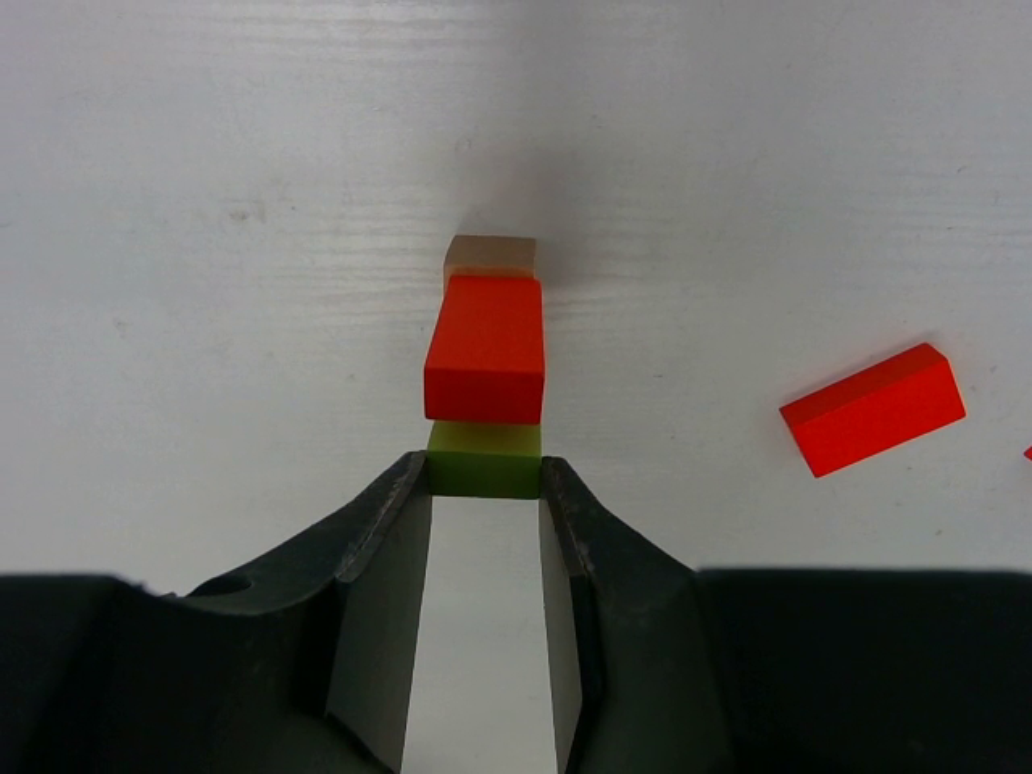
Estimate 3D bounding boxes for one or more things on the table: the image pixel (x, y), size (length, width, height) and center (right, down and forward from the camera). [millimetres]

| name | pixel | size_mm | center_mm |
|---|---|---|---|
| brown wooden block | [468, 255] | [24, 5, 25] | [-7, -37, 176] |

